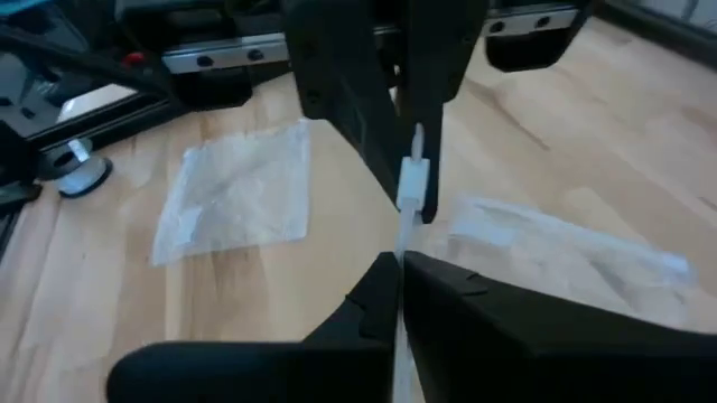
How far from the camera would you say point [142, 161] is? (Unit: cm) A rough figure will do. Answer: 44 cm
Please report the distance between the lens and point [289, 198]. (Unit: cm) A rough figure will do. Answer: 35 cm
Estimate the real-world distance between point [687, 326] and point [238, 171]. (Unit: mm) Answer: 385 mm
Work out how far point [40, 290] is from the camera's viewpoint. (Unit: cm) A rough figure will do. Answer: 34 cm
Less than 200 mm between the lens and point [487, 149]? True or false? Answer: False
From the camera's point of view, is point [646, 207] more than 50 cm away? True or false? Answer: False
